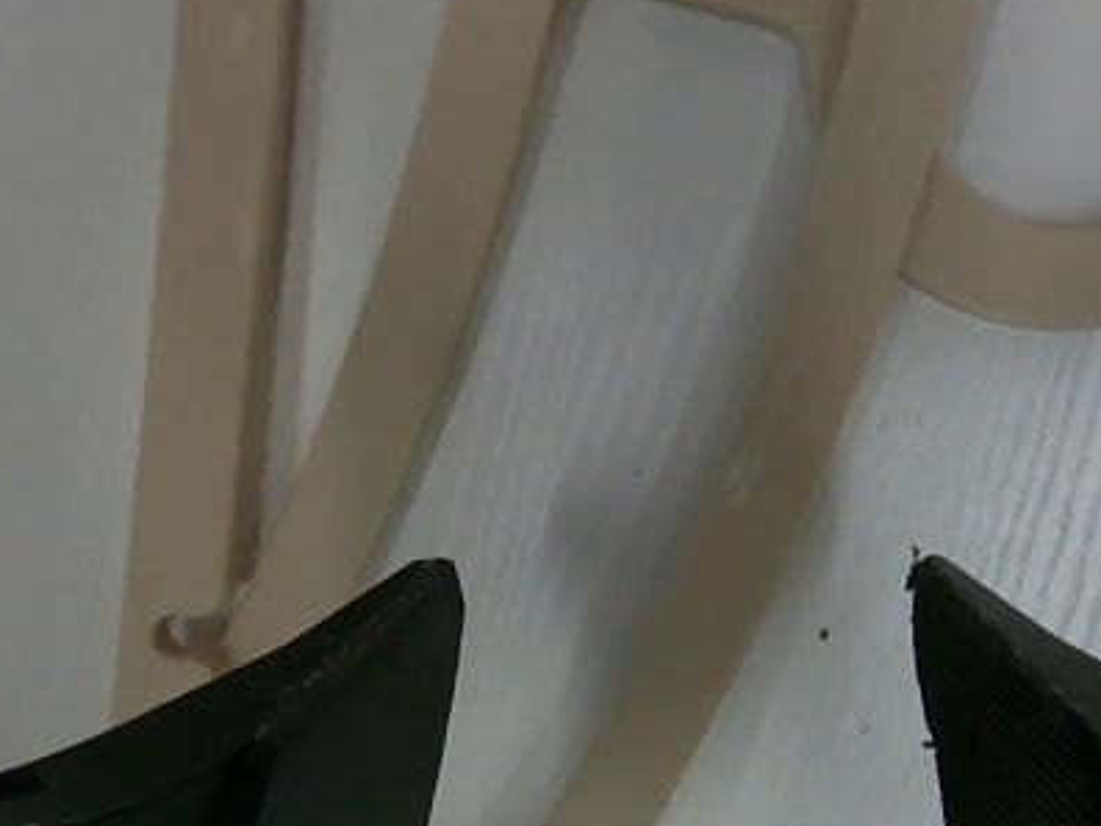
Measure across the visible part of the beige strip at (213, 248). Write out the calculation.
Real size ≈ 1.8 cm
Opposite edges: (162, 244), (278, 254)
Apparent size = √((278 - 162)² + (254 - 244)²) = 116 px
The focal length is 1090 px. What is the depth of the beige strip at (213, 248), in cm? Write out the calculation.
Distance = focal length × real size / apparent size = 1090 × 1.8 / 116 = 16.9 cm
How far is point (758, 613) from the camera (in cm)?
17.2
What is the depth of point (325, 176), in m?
0.165
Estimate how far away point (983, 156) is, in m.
0.162
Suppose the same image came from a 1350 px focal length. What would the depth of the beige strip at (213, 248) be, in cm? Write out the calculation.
Distance = focal length × real size / apparent size = 1350 × 1.8 / 116 = 20.9 cm
